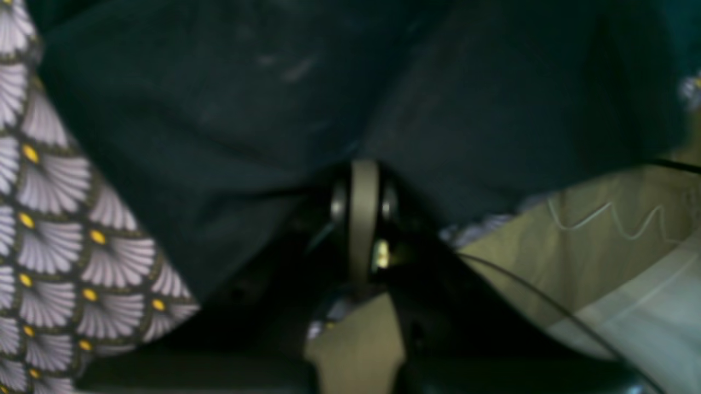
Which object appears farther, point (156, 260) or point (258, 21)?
point (156, 260)

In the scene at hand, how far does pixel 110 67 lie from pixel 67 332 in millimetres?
122

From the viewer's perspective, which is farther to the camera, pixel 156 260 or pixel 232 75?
pixel 156 260

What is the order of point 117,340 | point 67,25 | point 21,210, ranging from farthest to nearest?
point 117,340 → point 21,210 → point 67,25

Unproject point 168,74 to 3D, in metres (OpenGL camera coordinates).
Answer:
(-0.064, 0.043, -0.100)

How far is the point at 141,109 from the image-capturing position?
0.102m

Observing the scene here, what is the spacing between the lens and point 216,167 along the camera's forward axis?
103 millimetres

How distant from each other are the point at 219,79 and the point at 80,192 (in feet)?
0.257

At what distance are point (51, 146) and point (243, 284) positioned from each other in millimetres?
111

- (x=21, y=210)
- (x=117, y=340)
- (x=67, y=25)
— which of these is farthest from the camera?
(x=117, y=340)

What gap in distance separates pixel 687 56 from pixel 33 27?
0.274 m

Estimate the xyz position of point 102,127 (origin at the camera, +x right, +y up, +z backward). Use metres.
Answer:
(-0.090, 0.026, -0.104)

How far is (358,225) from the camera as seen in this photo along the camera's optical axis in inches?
4.03

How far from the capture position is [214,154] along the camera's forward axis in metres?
0.102

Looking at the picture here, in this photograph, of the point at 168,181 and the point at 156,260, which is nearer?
the point at 168,181

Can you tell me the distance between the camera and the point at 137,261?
0.130m

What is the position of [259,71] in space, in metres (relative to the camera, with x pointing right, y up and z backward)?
(-0.032, 0.043, -0.099)

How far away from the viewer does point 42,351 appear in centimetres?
13.4

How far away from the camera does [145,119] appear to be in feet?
0.335

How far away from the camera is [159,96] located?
0.328 feet

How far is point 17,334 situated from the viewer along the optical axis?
130mm

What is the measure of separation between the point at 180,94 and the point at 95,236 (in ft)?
0.253

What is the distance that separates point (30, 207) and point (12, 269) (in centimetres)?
3.0
